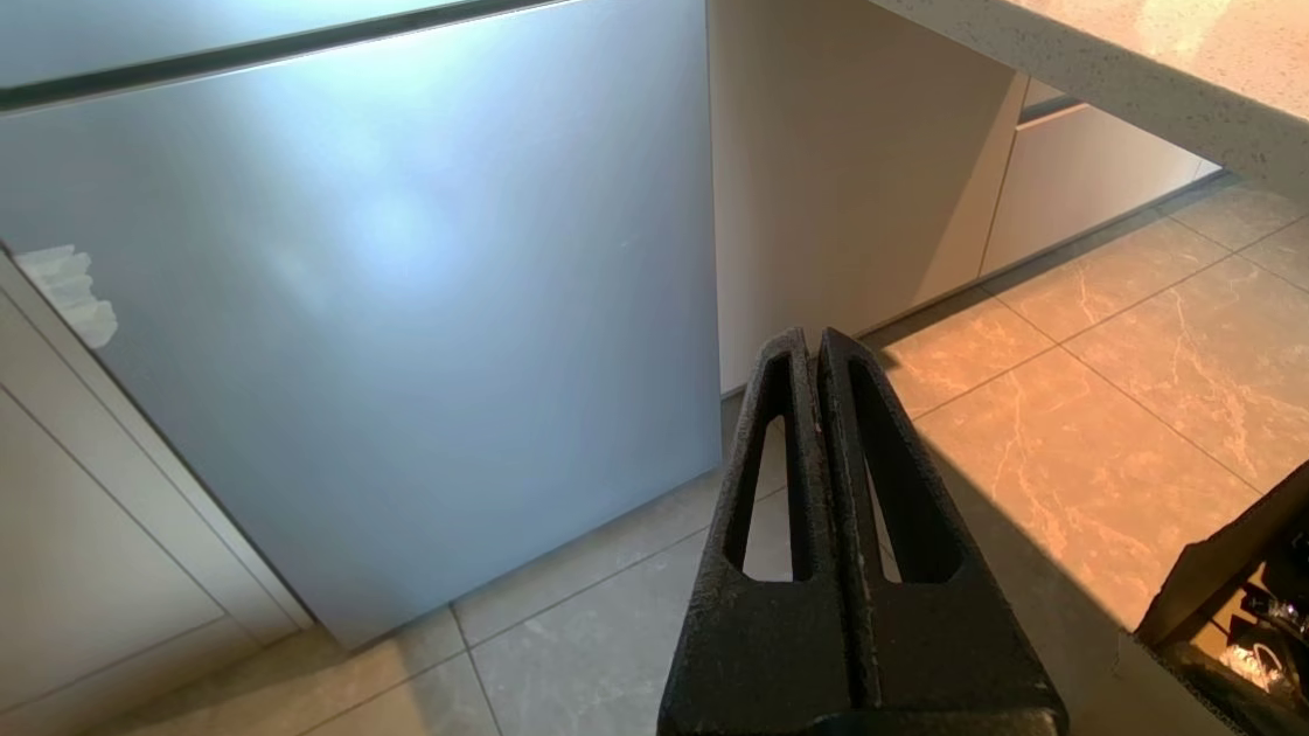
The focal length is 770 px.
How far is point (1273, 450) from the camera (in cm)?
129.6
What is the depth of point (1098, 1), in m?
0.52
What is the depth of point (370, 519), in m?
0.92
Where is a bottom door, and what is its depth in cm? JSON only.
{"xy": [384, 292], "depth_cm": 75.2}
